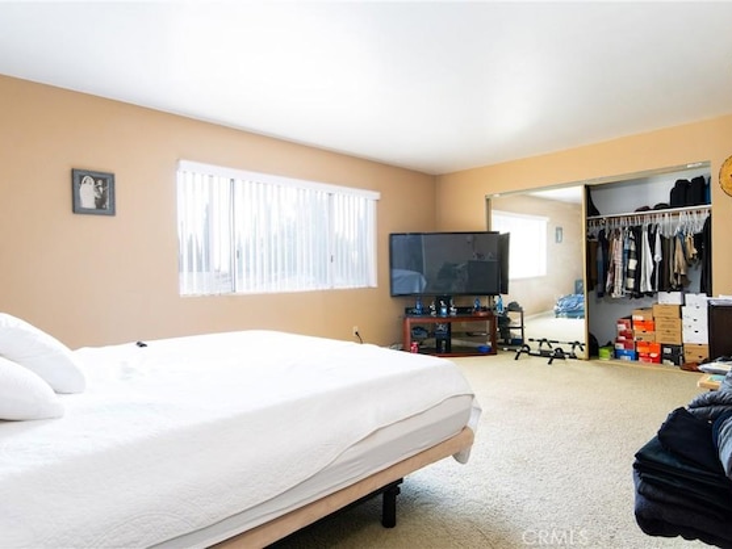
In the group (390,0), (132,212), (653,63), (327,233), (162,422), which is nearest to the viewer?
(162,422)

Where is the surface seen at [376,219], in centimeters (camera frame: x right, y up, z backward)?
(14, 71, -567)

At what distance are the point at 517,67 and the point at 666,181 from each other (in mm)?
3046

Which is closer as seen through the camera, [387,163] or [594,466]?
[594,466]

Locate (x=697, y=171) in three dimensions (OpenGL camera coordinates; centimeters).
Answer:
(343, 107, -453)

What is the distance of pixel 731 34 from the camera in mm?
2648

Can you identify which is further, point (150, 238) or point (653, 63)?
point (150, 238)

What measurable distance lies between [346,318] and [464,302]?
199 cm

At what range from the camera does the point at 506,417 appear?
10.3 ft

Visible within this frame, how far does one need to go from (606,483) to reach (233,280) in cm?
340

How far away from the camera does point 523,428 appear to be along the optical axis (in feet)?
9.52

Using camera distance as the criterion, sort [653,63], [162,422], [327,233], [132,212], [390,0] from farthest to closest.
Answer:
[327,233], [132,212], [653,63], [390,0], [162,422]

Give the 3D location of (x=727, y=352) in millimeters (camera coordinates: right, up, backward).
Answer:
(1532, -331, -1853)

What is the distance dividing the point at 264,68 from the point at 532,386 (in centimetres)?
341

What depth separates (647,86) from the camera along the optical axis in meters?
3.40

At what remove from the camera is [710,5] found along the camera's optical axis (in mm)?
2349

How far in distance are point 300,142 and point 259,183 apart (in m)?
0.69

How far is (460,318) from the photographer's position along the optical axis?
548 centimetres

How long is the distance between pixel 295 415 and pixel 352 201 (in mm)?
4259

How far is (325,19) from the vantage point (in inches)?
95.4

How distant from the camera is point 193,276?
402 cm

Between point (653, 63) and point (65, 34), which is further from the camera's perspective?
point (653, 63)

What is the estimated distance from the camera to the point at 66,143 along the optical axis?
10.8 feet
